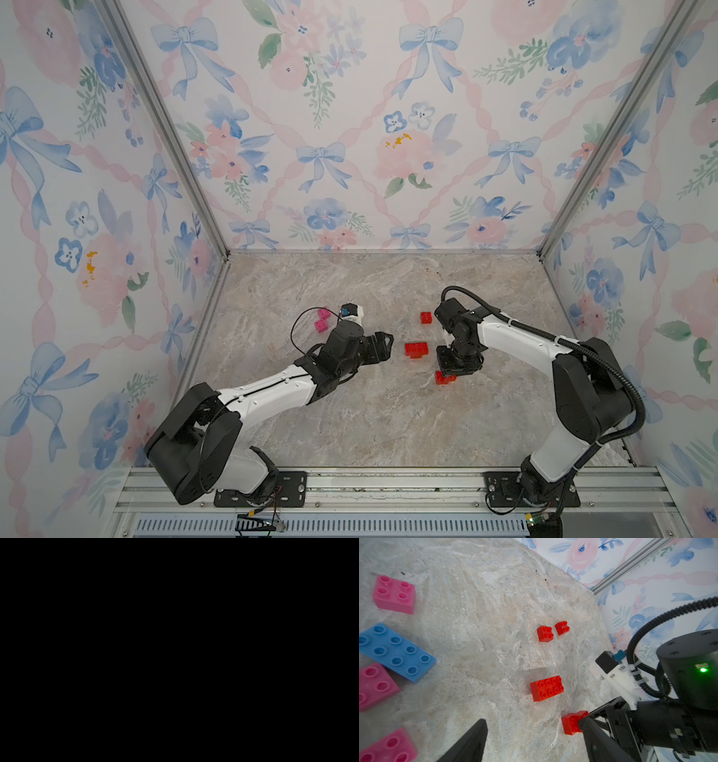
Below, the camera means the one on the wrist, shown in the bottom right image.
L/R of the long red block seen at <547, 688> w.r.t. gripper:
Right
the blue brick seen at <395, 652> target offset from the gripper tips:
Left: 152 millimeters, then up: 26 millimeters, then forward: 59 millimeters
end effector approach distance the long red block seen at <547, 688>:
111 millimeters
